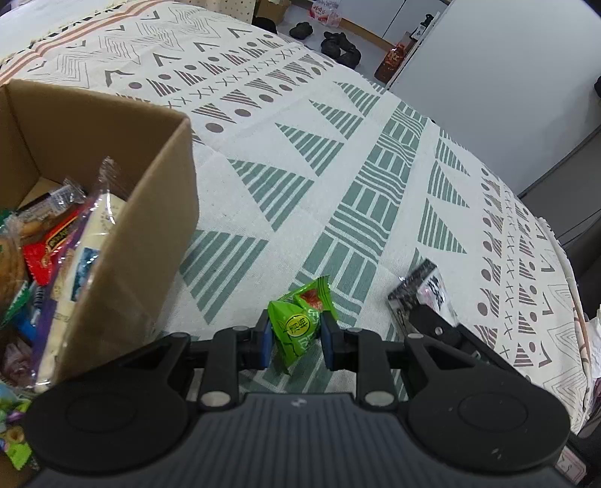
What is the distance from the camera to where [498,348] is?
0.228 metres

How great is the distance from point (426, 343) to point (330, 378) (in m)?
0.095

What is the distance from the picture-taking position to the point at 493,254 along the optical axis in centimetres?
28.9

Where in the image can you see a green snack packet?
(297,325)

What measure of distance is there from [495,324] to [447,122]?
127.2 centimetres

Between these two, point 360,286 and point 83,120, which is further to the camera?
point 360,286

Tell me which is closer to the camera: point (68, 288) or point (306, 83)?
point (68, 288)

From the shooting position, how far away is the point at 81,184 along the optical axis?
14.4 cm

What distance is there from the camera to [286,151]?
250 millimetres

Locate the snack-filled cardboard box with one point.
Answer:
[123,241]

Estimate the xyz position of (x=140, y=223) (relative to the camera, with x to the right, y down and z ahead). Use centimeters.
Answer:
(-5.4, -0.9, 8.4)

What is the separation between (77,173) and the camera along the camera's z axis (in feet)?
0.443

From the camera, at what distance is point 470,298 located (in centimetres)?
24.2

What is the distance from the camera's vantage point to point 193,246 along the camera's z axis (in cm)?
17.5

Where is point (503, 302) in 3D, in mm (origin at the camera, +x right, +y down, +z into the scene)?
(241, 62, 259)

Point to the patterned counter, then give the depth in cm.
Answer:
(338, 157), 27.3 cm

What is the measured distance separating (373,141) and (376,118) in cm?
5.7

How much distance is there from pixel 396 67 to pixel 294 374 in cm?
172.3

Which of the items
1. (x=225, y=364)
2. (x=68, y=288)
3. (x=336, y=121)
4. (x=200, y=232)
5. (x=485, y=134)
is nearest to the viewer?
(x=225, y=364)

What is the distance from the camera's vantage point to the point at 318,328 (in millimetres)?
136
